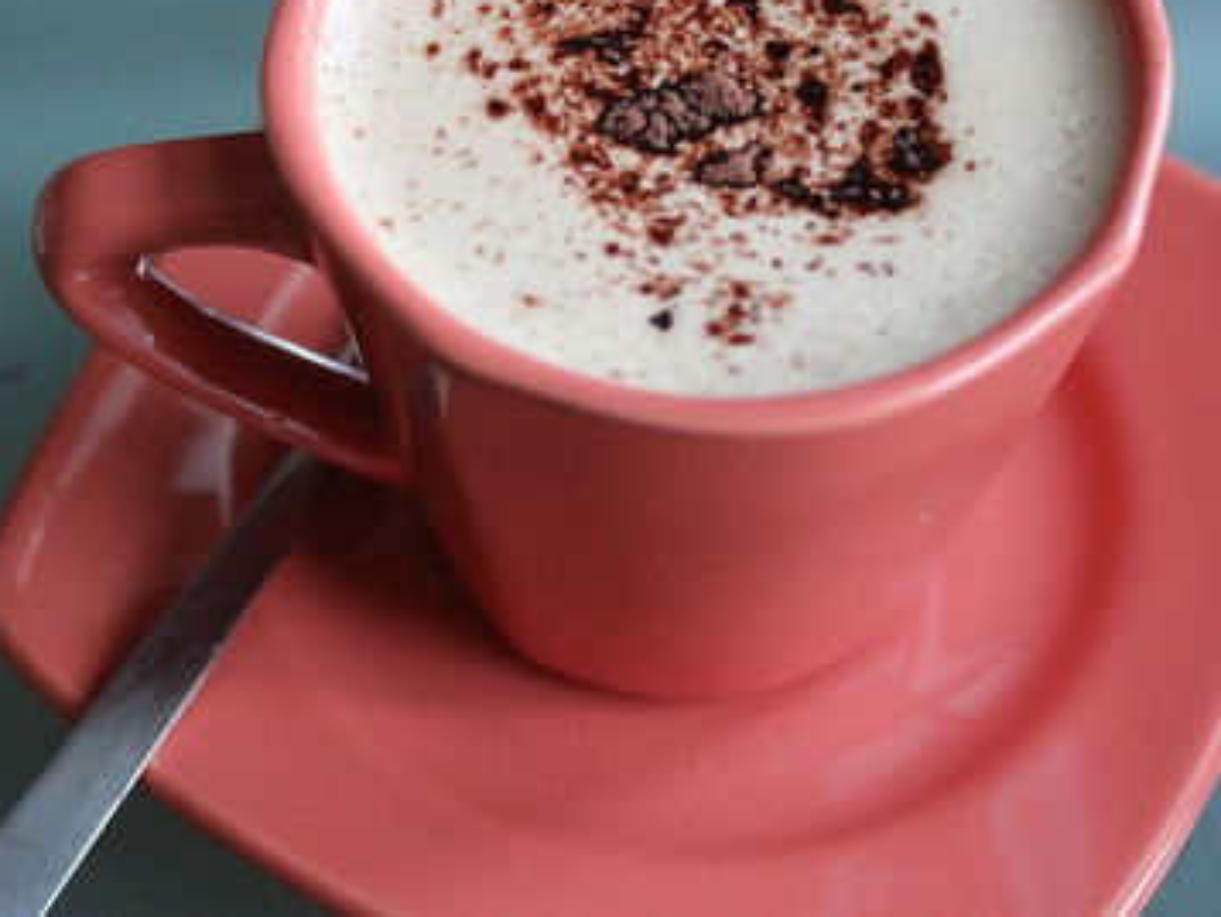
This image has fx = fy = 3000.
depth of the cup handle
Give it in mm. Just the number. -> 296
